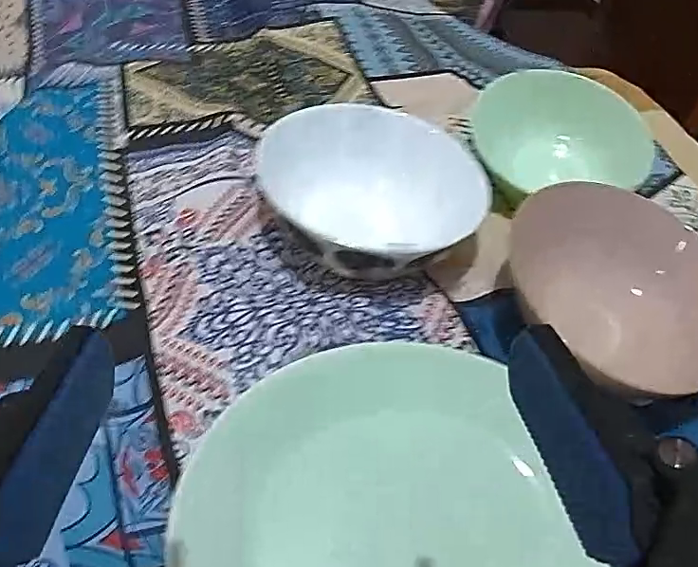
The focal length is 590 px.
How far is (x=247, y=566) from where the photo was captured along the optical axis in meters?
0.213

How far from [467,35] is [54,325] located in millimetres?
553

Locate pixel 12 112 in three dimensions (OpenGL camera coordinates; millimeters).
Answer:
(-280, 133, -411)

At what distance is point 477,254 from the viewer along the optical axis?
368 mm

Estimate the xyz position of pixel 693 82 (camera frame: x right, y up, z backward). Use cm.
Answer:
(126.6, 66.6, -175.4)

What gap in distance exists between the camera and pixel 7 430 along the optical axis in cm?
7.9

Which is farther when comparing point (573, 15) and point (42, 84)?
point (573, 15)

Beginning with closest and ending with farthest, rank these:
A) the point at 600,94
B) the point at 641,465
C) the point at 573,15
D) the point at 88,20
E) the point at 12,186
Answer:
the point at 641,465 < the point at 12,186 < the point at 600,94 < the point at 88,20 < the point at 573,15

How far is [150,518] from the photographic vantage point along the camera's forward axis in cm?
23.8

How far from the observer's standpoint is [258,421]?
9.81 inches

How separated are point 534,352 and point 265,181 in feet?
0.798

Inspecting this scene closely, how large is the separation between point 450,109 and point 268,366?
12.07 inches

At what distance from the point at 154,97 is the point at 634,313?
15.75 inches

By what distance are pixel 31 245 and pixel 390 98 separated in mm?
351

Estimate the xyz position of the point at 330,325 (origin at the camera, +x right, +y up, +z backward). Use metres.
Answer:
(-0.010, -0.022, -0.306)

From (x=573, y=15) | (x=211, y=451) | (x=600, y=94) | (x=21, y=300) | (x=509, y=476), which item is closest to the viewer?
(x=211, y=451)

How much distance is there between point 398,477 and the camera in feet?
0.838

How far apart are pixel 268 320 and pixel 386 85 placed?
0.333 meters

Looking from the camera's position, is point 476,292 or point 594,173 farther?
point 594,173

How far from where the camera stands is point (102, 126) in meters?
0.411

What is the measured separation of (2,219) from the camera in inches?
13.42

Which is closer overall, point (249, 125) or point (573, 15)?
point (249, 125)

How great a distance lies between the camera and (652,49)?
1888mm
